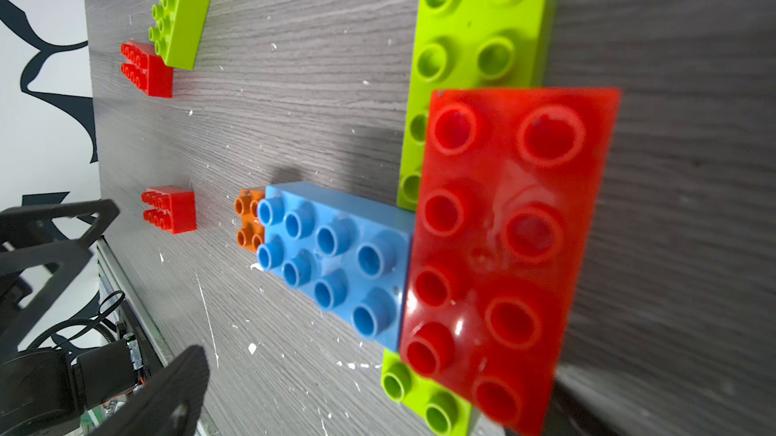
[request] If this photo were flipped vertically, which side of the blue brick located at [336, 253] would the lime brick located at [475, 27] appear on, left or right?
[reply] Right.
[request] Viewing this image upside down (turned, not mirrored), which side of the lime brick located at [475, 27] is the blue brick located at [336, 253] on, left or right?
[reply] Right.
